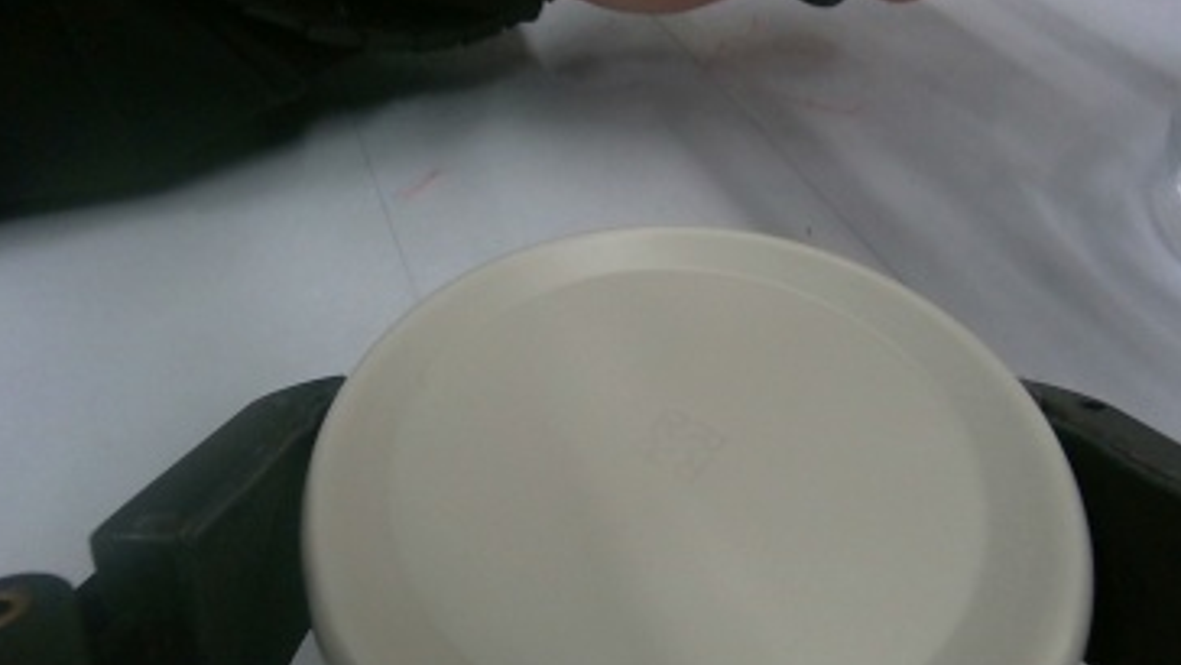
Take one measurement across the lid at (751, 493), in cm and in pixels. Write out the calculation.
Physical size ≈ 7.4 cm
Endpoints: (306, 493), (1075, 493)
Size in the image = 1075 − 306 = 769 px
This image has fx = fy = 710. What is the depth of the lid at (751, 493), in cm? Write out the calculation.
Depth = focal length × physical size ÷ size in the image = 710 × 7.4 ÷ 769 = 6.8 cm
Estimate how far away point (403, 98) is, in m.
0.190
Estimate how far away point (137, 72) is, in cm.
15.6
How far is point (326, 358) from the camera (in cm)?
14.1
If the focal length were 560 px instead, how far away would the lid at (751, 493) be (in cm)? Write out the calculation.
Depth = focal length × physical size ÷ size in the image = 560 × 7.4 ÷ 769 = 5.4 cm
